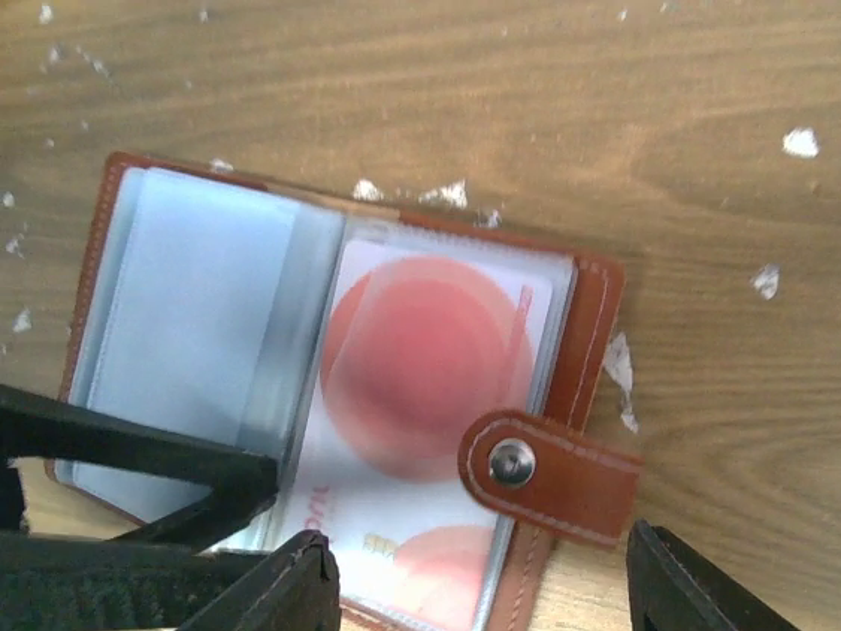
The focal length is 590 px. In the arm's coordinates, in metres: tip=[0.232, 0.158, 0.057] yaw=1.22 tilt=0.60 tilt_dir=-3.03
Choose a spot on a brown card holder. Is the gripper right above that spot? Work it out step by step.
Brown card holder: pixel (529, 467)
Spot straight below the gripper: (521, 528)
Error right in the image ≈ 0.003 m
Error up in the image ≈ 0.013 m
Image right, in the arm's axes = (cos(yaw), sin(yaw)) = (cos(1.22), sin(1.22)) = (0.344, 0.939)
Image up, in the arm's axes = (-sin(yaw), cos(yaw)) = (-0.939, 0.344)
Move = error right × image right + error up × image up = 0.003 × (0.344, 0.939) + 0.013 × (-0.939, 0.344) = (-0.011, 0.007) m
Target = tip + move = (0.232, 0.158) + (-0.011, 0.007) = (0.221, 0.165) m
Length of the move = √((-0.011)² + 0.007²) = 0.013 m
Lined up (within 0.02 m)? 0.013 < 0.02, so yes
